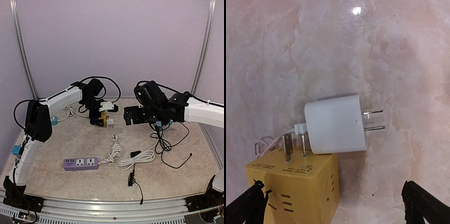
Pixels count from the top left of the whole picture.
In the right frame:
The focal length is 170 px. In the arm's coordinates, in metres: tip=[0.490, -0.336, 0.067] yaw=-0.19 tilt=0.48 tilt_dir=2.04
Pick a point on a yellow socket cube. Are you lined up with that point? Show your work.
Yellow socket cube: at (298, 187)
Where the gripper would land: (350, 162)
Error right in the picture ≈ -0.021 m
Error up in the picture ≈ 0.004 m
Picture right, in the arm's axes = (cos(yaw), sin(yaw)) = (cos(-0.19), sin(-0.19)) = (0.982, -0.189)
Picture up, in the arm's axes = (-sin(yaw), cos(yaw)) = (0.189, 0.982)
Move = error right × picture right + error up × picture up = -0.021 × (0.982, -0.189) + 0.004 × (0.189, 0.982) = (-0.020, 0.008) m
New position = tip + move = (0.490, -0.336) + (-0.020, 0.008) = (0.470, -0.328) m
Length of the move = √((-0.020)² + 0.008²) = 0.022 m
Lined up (within 0.02 m)? 0.022 ≥ 0.02, so no
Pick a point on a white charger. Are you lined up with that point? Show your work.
White charger: at (335, 123)
Where the gripper would land: (350, 162)
Error right in the picture ≈ -0.006 m
Error up in the picture ≈ 0.041 m
Picture right, in the arm's axes = (cos(yaw), sin(yaw)) = (cos(-0.19), sin(-0.19)) = (0.982, -0.189)
Picture up, in the arm's axes = (-sin(yaw), cos(yaw)) = (0.189, 0.982)
Move = error right × picture right + error up × picture up = -0.006 × (0.982, -0.189) + 0.041 × (0.189, 0.982) = (0.002, 0.041) m
New position = tip + move = (0.490, -0.336) + (0.002, 0.041) = (0.492, -0.295) m
Length of the move = √(0.002² + 0.041²) = 0.041 m
Lined up (within 0.02 m)? 0.041 ≥ 0.02, so no
